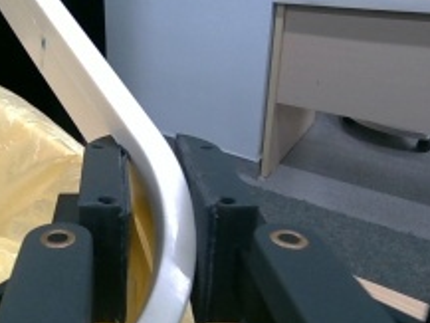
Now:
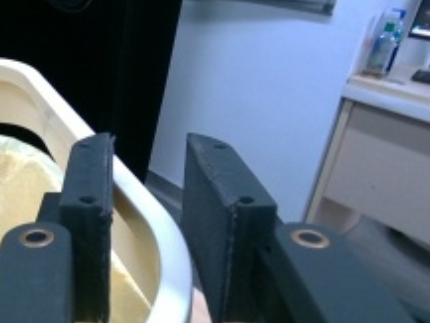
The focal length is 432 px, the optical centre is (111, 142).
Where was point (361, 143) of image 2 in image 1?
[300, 44]
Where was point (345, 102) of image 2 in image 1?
[277, 7]
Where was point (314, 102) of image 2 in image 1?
[248, 14]
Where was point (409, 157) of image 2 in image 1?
[344, 46]
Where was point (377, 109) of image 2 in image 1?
[308, 8]
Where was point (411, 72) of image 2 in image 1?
out of view
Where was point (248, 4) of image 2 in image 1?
out of view
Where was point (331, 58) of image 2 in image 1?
out of view
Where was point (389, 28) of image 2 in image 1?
out of view
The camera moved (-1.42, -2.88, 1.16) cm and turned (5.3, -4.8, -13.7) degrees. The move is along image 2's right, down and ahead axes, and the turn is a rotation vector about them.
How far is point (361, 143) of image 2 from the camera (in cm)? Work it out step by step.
Same point in image 1: (300, 44)
Lens distortion: small
Corrected for the turn = (300, 44) rotated by (-5.3, 4.8, 13.7) degrees = (356, 135)
Parallax in y = 135 - 143 = -8 px, too small to triangulate
Depth ~ 134.5 cm
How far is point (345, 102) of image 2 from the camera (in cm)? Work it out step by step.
Same point in image 1: (277, 7)
Lens distortion: small
Corrected for the turn = (277, 7) rotated by (-5.3, 4.8, 13.7) degrees = (339, 93)
Parallax in y = 93 - 102 = -9 px, too small to triangulate
Depth ~ 135.2 cm
